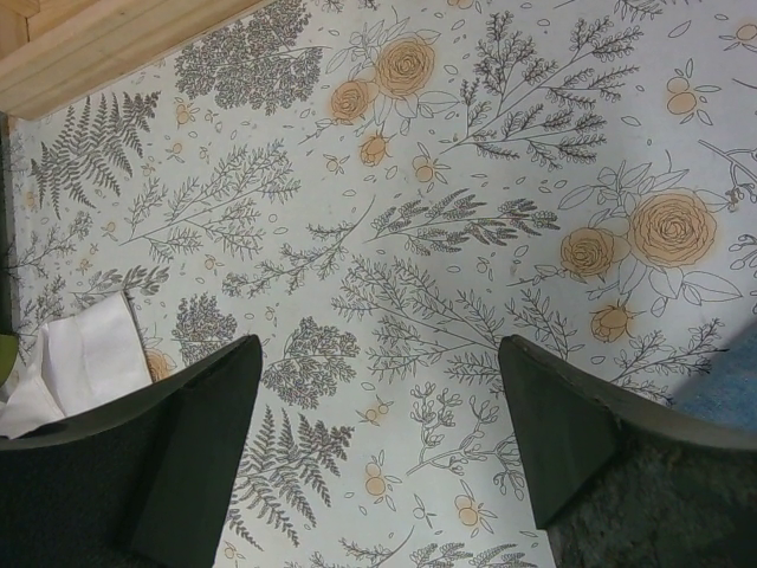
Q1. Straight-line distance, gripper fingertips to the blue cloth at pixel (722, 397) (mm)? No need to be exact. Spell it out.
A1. One hundred sixty-three millimetres

